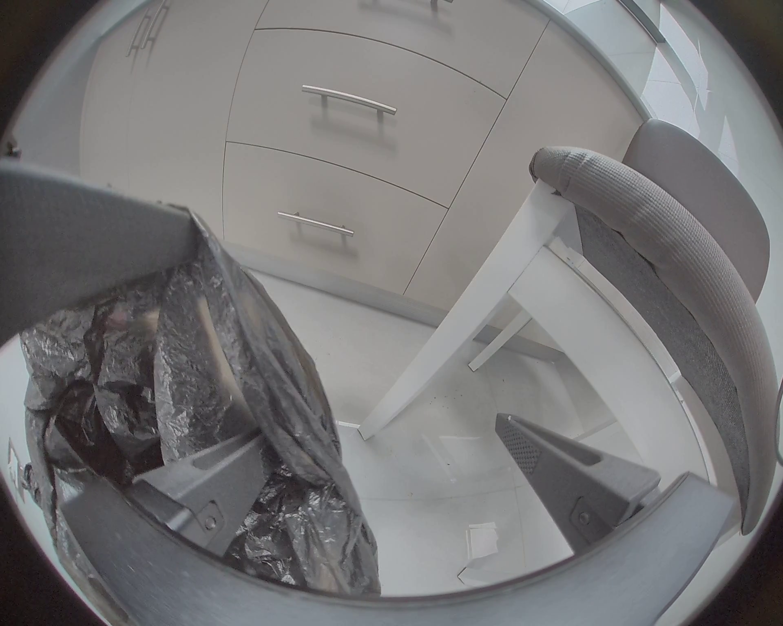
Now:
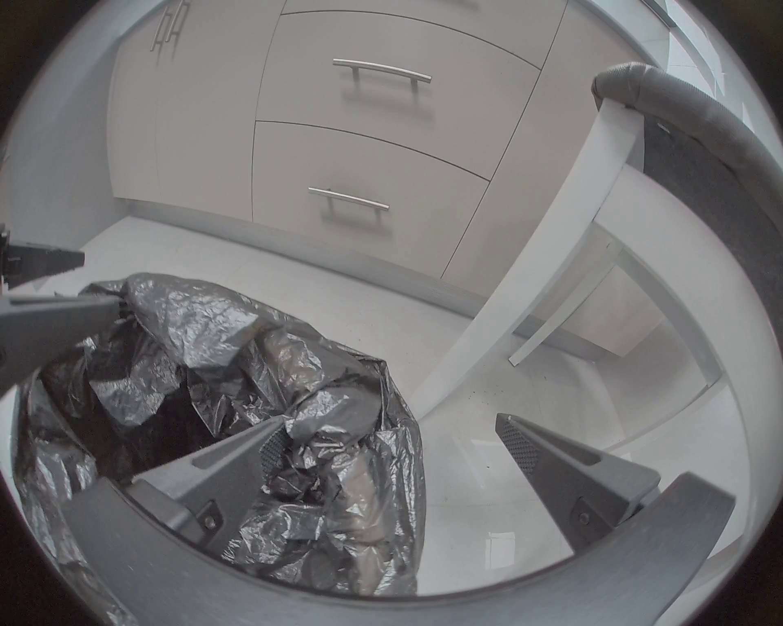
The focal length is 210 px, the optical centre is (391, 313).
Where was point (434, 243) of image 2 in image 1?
[396, 264]
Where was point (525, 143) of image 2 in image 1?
[483, 173]
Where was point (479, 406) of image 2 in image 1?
[440, 410]
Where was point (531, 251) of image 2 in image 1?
[460, 308]
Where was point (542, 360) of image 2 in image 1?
[501, 363]
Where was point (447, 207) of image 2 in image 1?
[408, 232]
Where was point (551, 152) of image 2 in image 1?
[508, 180]
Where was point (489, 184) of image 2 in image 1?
[447, 211]
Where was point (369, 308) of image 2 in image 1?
[337, 322]
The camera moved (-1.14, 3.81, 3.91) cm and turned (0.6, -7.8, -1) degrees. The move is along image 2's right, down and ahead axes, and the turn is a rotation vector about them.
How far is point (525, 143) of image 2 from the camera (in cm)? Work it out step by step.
Match in image 1: (483, 173)
Lens distortion: too large to triangulate
Estimated depth ≈ 25.2 cm
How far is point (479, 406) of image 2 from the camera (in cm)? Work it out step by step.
Match in image 1: (440, 410)
Lens distortion: too large to triangulate
Estimated depth ≈ 38.9 cm
